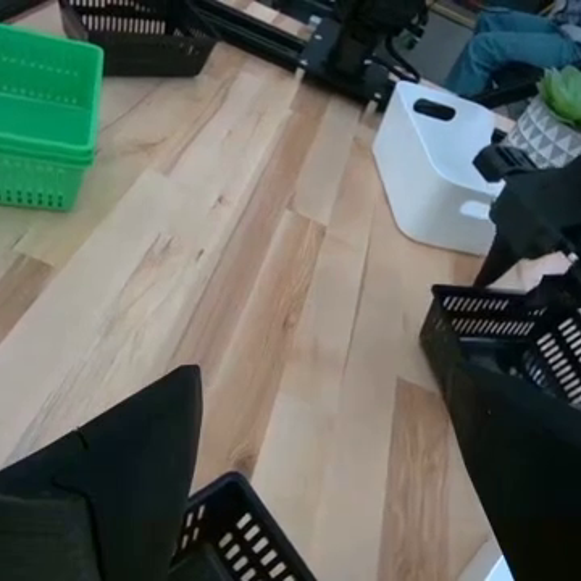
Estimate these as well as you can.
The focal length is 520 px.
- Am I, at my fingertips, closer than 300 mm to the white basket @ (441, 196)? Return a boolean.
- False
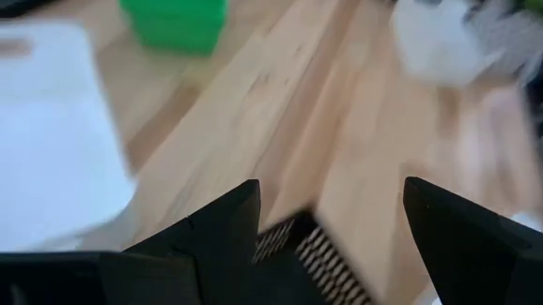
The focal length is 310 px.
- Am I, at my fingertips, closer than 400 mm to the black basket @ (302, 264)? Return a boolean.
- True
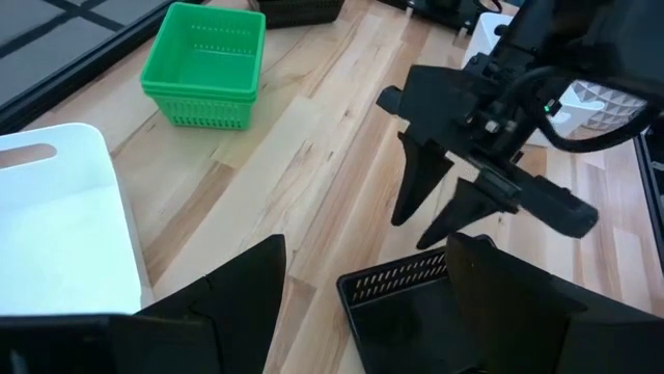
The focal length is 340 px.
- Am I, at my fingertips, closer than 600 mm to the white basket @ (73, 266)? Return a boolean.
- True
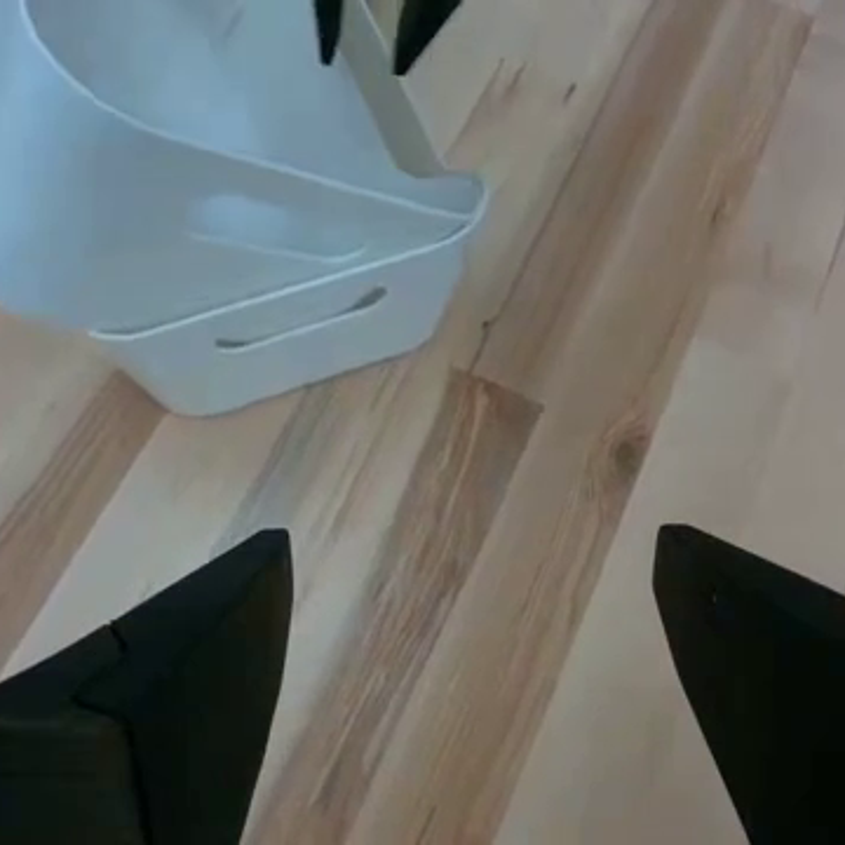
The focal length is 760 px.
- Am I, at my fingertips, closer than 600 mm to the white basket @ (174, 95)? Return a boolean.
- True
